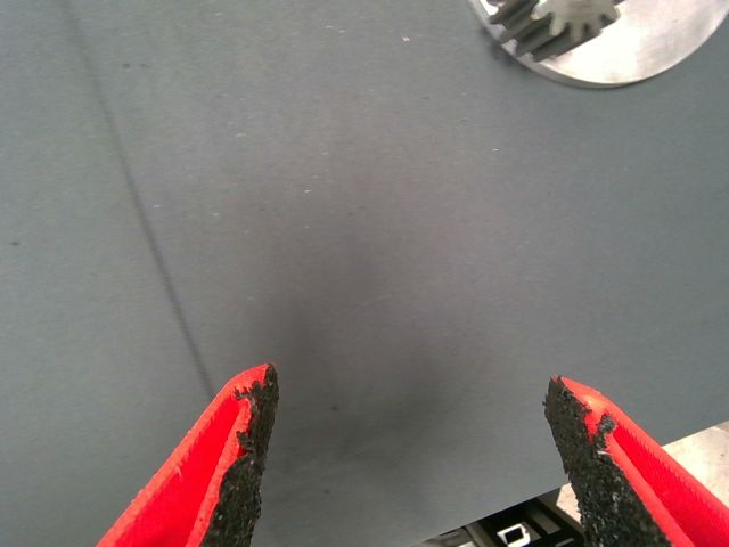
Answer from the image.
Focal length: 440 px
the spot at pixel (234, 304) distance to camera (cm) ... 16.9
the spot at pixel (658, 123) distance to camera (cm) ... 19.3
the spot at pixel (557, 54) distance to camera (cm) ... 16.5
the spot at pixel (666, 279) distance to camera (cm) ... 20.7
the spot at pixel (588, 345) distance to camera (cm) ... 20.4
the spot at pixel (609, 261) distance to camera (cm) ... 19.9
